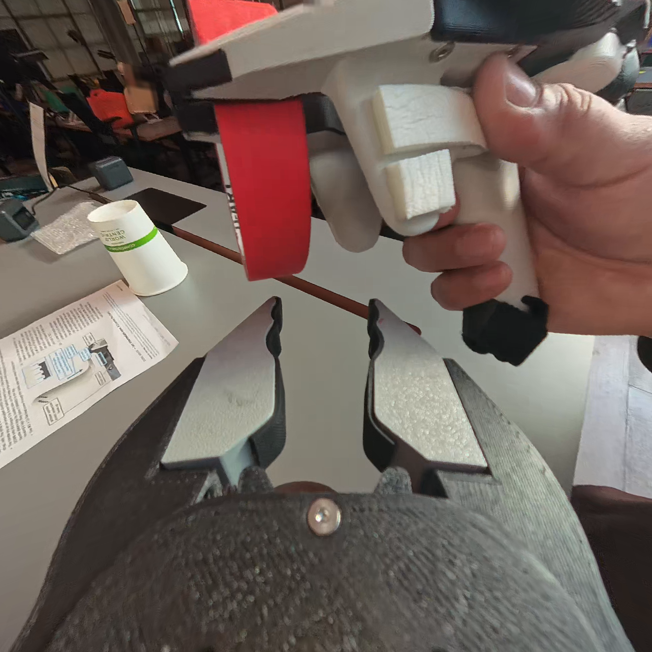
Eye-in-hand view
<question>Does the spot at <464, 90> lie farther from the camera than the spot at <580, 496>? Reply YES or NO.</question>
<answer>NO.</answer>
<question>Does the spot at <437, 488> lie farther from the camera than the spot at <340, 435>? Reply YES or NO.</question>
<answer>NO.</answer>
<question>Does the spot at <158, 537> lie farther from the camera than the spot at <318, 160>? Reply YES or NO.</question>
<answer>NO.</answer>
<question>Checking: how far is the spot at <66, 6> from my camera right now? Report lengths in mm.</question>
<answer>4739</answer>
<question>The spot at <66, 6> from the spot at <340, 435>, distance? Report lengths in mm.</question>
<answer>8496</answer>
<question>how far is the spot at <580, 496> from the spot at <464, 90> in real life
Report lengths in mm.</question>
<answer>480</answer>
